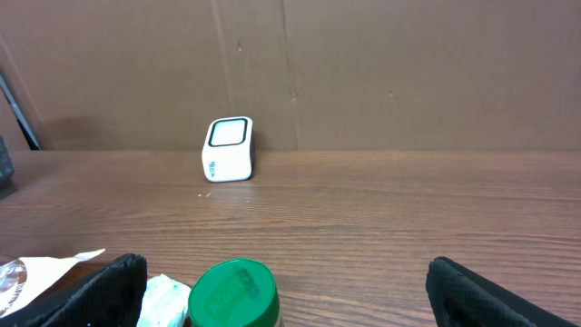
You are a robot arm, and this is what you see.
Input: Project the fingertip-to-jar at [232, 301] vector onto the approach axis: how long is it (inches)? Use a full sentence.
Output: Along the gripper's pointing direction, the jar at [232, 301] lies ahead of the fingertips by 3.1 inches.
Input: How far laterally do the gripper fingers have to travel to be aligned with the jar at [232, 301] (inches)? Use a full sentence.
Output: In the left-right direction, the jar at [232, 301] is displaced from the claw by 1.6 inches left.
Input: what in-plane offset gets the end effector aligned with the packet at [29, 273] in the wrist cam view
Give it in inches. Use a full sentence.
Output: Relative to where the gripper currently aims, the packet at [29, 273] lies 11.6 inches left and 7.1 inches down.
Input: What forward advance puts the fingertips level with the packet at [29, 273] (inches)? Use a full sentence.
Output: The forward distance from the fingertips along the gripper's axis to the packet at [29, 273] is 6.9 inches.
